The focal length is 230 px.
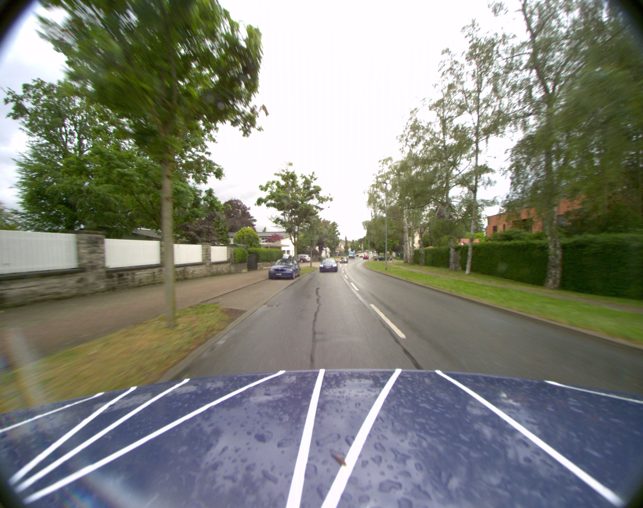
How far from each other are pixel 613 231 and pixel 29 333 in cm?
2265

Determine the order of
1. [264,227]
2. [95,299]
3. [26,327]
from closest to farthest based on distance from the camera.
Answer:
1. [26,327]
2. [95,299]
3. [264,227]

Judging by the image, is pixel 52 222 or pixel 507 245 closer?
pixel 507 245

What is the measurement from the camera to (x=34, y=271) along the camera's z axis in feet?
19.9

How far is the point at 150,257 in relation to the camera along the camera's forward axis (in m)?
10.0

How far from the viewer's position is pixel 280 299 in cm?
898

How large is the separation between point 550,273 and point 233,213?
215 ft

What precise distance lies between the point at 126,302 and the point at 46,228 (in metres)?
24.6

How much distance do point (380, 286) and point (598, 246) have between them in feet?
33.9

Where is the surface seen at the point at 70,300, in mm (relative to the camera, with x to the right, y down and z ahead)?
(-7465, 1290, 6681)

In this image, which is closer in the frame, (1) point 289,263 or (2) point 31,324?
(2) point 31,324

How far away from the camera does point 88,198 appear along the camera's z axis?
21.7 meters

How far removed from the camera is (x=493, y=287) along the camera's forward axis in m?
11.6

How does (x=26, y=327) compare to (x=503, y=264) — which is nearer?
(x=26, y=327)

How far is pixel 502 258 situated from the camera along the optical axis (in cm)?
1661

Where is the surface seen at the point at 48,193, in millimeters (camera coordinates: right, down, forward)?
(-25878, -5909, 21290)

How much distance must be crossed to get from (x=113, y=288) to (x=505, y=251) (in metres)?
22.5

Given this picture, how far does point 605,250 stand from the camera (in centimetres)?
1052

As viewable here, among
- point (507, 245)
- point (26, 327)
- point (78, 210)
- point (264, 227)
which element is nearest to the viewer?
point (26, 327)

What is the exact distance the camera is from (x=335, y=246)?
5560 cm

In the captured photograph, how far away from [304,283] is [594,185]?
12050 mm

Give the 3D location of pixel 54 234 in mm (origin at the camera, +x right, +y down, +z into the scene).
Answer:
(-28199, -2367, 23728)

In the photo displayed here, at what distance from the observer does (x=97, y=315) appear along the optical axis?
571 centimetres
